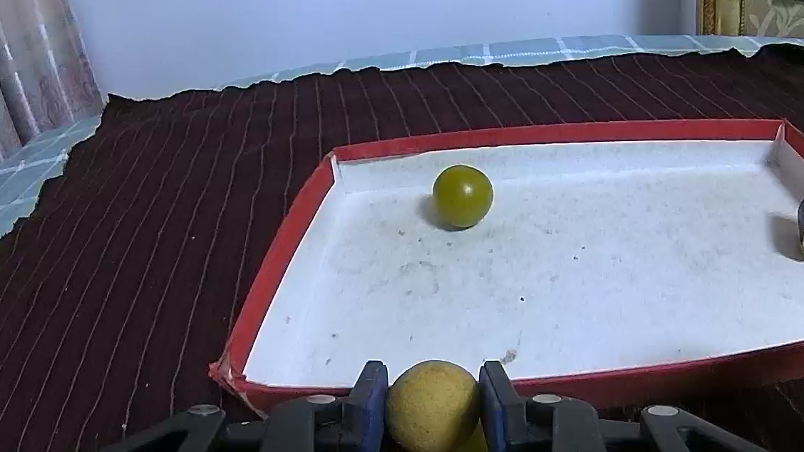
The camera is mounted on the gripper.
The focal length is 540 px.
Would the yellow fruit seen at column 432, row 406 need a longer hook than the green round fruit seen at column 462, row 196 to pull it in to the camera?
no

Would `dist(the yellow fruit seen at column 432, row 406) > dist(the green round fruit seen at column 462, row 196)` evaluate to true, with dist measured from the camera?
no

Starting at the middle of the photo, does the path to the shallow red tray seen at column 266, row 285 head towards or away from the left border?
towards

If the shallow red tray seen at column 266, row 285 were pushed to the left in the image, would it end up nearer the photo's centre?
no

